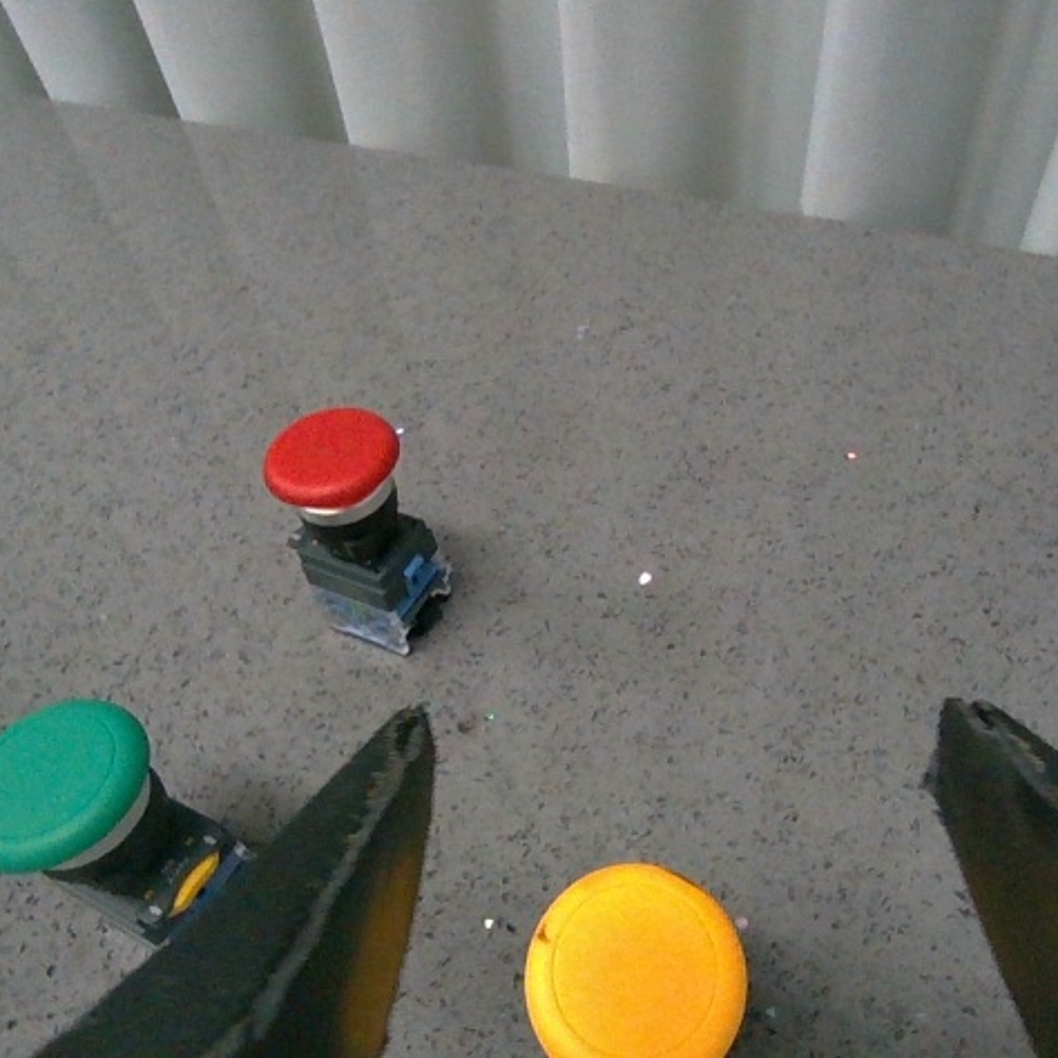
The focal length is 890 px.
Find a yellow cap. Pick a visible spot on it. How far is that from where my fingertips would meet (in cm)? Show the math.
Where the fingertips would meet: pixel (653, 732), depth ≈ 10.0 cm
Yellow cap: pixel (639, 965), depth ≈ 14.9 cm
Forward = object depth - fingertip depth = 14.9 - 10.0 = 4.9 cm
Right of the fingertips ≈ 0.2 cm
Down from the fingertips ≈ 5.0 cm
Distance = √(forward² + right² + down²) = √(4.9² + 0.2² + 5.0²) = 7.0 cm
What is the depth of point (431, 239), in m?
0.479
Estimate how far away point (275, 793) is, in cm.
26.0
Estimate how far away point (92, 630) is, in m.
0.306
